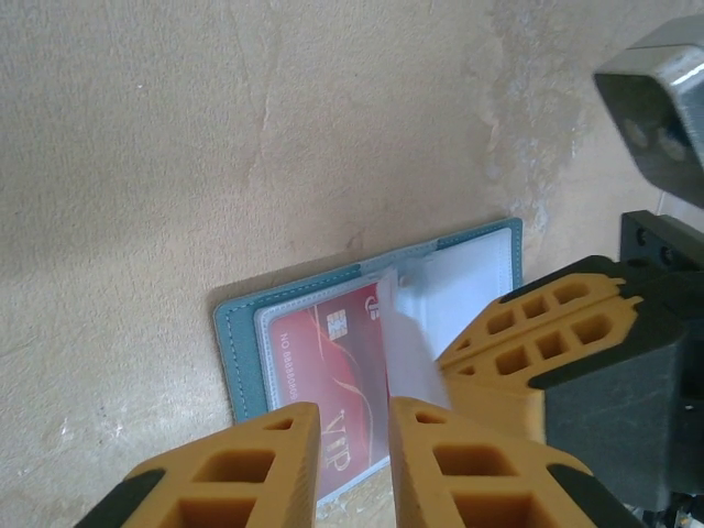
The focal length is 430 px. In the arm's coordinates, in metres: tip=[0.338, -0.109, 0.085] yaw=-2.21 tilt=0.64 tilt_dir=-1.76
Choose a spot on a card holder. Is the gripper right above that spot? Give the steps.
Card holder: at (233, 336)
Going straight down, the gripper lands at: (243, 328)
Error right in the image ≈ -0.004 m
Error up in the image ≈ -0.002 m
Image right, in the arm's axes = (cos(yaw), sin(yaw)) = (cos(-2.21), sin(-2.21)) = (-0.597, -0.803)
Image up, in the arm's axes = (-sin(yaw), cos(yaw)) = (0.803, -0.597)
Move = error right × image right + error up × image up = -0.004 × (-0.597, -0.803) + (-0.002) × (0.803, -0.597) = (0.001, 0.004) m
Target = tip + move = (0.338, -0.109) + (0.001, 0.004) = (0.339, -0.105) m
Length of the move = √(0.001² + 0.004²) = 0.004 m
Lined up (within 0.02 m)? 0.004 < 0.02, so yes
